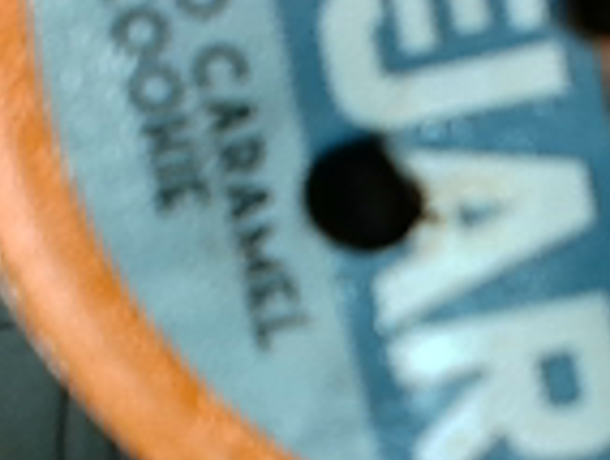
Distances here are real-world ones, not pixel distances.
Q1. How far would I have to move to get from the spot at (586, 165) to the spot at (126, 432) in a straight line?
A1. 20mm

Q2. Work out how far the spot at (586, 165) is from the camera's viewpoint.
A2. 50mm

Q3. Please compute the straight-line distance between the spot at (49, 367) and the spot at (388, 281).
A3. 50mm

